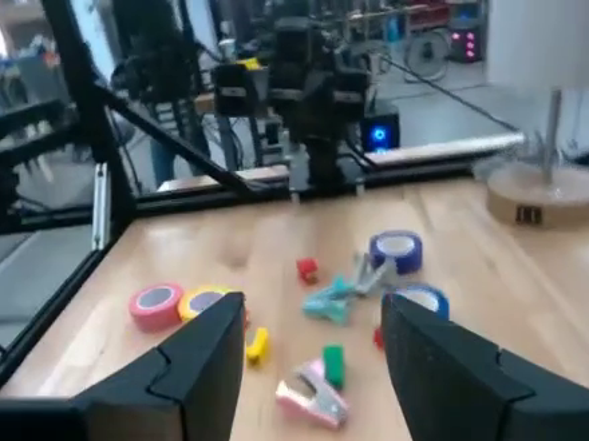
<question>Picture a shutter sliding down over the image from the top. Which gets covered first: the blue tape roll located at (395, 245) or the pink stapler remover?</question>
<answer>The blue tape roll</answer>
<question>If the photo were read like a map with north at the top, which of the pink stapler remover or the blue tape roll would be further south?</question>
<answer>The pink stapler remover</answer>
